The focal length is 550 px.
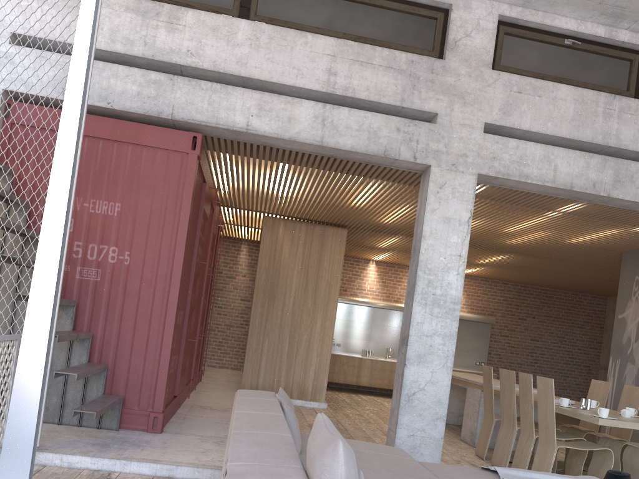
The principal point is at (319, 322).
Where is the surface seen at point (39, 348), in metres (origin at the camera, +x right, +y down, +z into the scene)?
(-0.87, 0.08, 1.70)

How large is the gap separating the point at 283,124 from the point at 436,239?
1.99 meters

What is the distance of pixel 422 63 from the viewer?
228 inches

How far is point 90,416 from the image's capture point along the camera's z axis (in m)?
5.39

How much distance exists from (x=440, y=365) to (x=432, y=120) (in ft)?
8.81

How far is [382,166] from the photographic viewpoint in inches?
240

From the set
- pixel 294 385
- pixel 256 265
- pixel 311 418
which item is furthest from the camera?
pixel 256 265

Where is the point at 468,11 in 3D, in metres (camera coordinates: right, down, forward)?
(1.60, -3.33, 5.87)

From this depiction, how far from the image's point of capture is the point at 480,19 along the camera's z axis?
588 centimetres

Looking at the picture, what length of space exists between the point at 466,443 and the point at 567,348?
7.91 m

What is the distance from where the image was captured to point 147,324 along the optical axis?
5571 millimetres

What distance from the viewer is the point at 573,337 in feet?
47.6

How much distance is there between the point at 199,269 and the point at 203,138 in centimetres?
202

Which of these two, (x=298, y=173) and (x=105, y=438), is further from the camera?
(x=298, y=173)

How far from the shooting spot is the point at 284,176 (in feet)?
26.0

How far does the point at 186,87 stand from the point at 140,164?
902 mm

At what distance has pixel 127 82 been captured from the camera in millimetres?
5419

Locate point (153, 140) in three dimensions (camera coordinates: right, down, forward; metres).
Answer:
(-1.68, -1.84, 5.55)

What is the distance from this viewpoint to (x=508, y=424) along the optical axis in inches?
257

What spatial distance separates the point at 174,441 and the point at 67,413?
1104mm

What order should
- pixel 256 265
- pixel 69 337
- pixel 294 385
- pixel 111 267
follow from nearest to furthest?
pixel 69 337
pixel 111 267
pixel 294 385
pixel 256 265

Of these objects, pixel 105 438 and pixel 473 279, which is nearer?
pixel 105 438

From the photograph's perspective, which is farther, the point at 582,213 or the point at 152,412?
the point at 582,213
